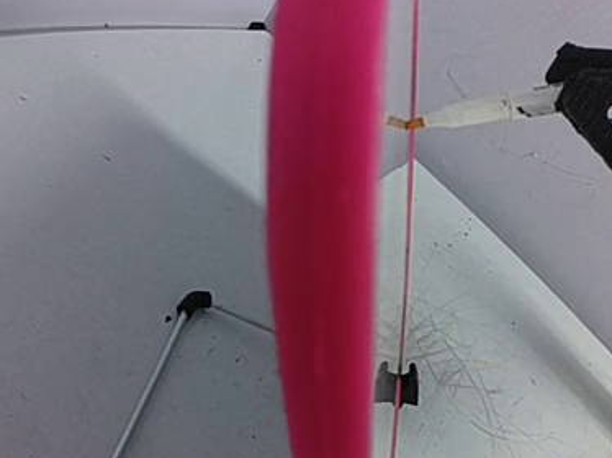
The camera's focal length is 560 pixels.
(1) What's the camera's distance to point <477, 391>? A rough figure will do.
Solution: about 18 in
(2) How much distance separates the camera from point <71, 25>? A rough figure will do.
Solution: about 22 in
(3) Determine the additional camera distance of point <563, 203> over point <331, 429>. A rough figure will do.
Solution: about 25 in
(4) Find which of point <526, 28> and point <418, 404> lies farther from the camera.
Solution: point <526, 28>
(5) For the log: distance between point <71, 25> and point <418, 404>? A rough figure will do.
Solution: about 21 in
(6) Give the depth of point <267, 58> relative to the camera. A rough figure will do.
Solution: about 29 in
